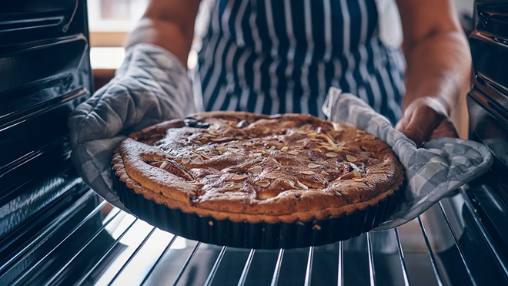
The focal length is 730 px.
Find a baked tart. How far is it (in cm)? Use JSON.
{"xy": [258, 179], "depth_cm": 70.5}
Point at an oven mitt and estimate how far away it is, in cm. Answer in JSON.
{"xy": [416, 163], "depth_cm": 74.0}
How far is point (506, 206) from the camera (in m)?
0.678
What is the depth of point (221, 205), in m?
0.655
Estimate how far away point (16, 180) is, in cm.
68.7
